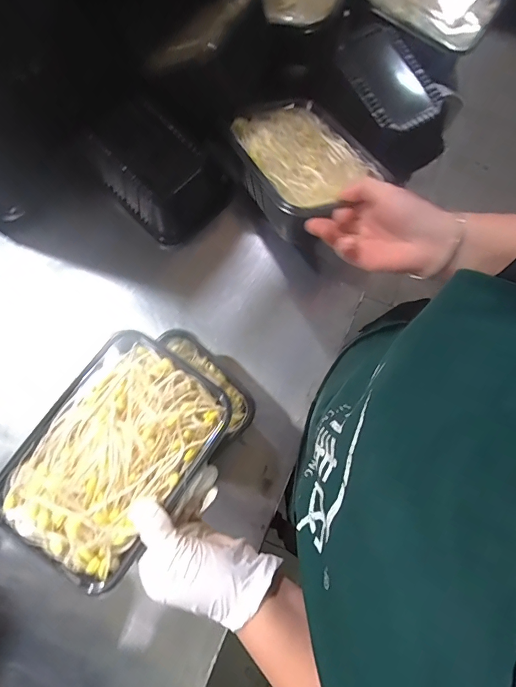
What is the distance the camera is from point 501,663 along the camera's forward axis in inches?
6.77

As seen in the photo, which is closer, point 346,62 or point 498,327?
point 498,327

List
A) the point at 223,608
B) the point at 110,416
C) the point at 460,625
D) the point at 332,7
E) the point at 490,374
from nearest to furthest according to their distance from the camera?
the point at 460,625 → the point at 490,374 → the point at 223,608 → the point at 110,416 → the point at 332,7

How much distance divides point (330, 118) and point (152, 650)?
59.8 centimetres

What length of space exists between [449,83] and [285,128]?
10.90 inches

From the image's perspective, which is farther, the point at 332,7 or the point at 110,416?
the point at 332,7

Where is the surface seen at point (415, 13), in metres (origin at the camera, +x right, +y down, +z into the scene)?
(0.194, -0.408, 0.504)

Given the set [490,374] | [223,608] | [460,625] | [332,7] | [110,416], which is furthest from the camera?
[332,7]

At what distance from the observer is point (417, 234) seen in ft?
1.120

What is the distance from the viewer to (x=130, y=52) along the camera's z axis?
0.427 meters

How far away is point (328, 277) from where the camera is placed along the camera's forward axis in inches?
19.41

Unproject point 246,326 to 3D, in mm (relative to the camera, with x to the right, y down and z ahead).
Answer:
(-13, -21, 483)

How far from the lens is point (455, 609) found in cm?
19.0

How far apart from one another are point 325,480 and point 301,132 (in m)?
0.357

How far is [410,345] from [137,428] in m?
0.215

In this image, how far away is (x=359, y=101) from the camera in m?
0.484

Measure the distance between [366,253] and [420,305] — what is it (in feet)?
0.474

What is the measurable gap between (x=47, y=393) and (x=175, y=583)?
0.948ft

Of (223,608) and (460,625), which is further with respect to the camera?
(223,608)

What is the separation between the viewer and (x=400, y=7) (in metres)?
0.509

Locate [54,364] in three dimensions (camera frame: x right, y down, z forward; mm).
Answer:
(-243, 25, 488)

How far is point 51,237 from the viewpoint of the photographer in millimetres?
475

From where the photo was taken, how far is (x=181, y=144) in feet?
1.500
